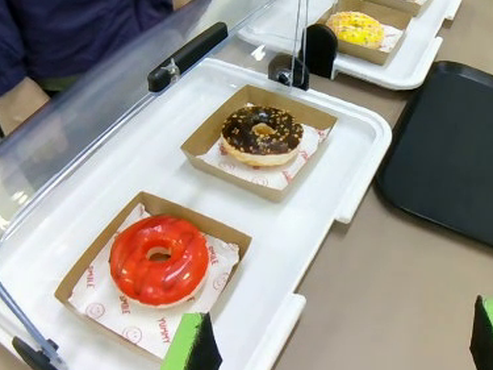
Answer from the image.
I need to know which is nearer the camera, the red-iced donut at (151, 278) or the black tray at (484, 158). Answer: the red-iced donut
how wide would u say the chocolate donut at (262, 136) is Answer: 9.5 cm
